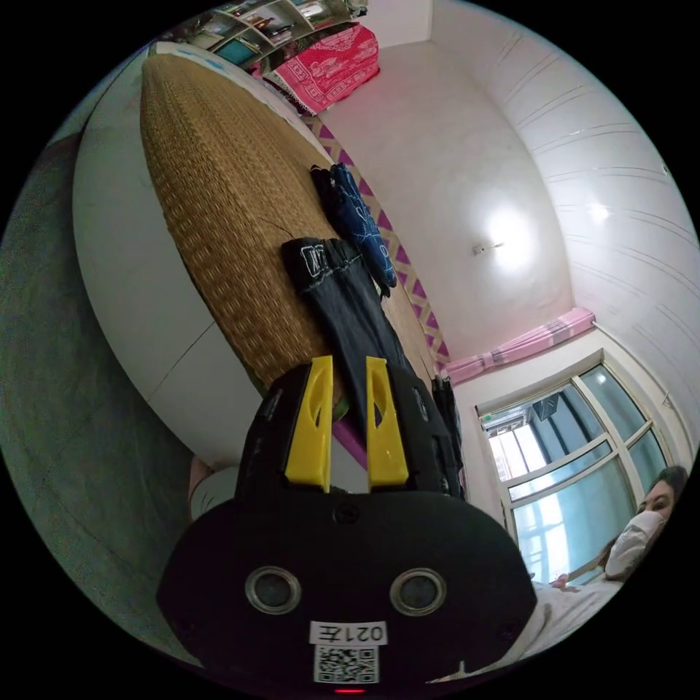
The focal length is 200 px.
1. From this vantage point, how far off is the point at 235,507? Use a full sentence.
From where the picture was taken, the point at 235,507 is about 4.5 centimeters away.
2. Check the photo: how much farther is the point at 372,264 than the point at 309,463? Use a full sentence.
How much farther the point at 372,264 is than the point at 309,463 from the camera: 44.7 centimeters.
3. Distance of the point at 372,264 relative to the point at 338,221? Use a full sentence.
The real-world distance between the point at 338,221 and the point at 372,264 is approximately 15.2 centimeters.
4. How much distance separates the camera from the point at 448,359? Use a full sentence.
The point at 448,359 has a depth from the camera of 247.7 centimeters.
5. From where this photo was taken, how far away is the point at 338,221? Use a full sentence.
In this image, the depth of the point at 338,221 is roughly 39.8 centimeters.
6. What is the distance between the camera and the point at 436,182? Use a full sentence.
The estimated depth of the point at 436,182 from the camera is 149.3 centimeters.
